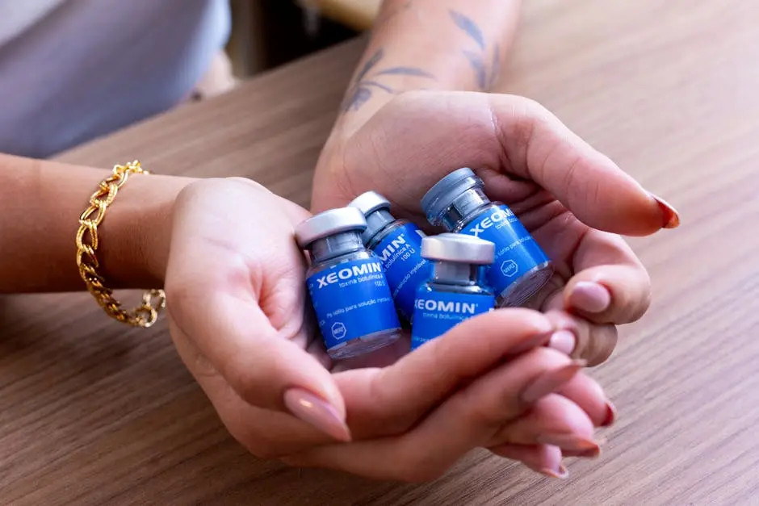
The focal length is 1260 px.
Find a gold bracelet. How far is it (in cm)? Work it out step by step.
Pixel: (91, 248)
Opposite edges: (101, 181), (127, 323)
Apparent size = √((127 - 101)² + (323 - 181)²) = 144 px
True size ≈ 4.4 cm
Distance = focal length · true size / apparent size = 1260 · 4.4 / 144 = 38.5 cm
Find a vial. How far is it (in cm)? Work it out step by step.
Pixel: (347, 285)
Opposite edges: (326, 211), (366, 351)
Apparent size = √((366 - 326)² + (351 - 211)²) = 146 px
True size ≈ 3.9 cm
Distance = focal length · true size / apparent size = 1260 · 3.9 / 146 = 33.7 cm
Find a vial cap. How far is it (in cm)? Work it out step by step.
Pixel: (459, 248)
Opposite edges: (421, 245), (495, 253)
Apparent size = √((495 - 421)² + (253 - 245)²) = 74 px
True size ≈ 1.9 cm
Distance = focal length · true size / apparent size = 1260 · 1.9 / 74 = 32.4 cm
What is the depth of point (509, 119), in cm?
36.4
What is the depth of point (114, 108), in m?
0.507
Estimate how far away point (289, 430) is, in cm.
30.7
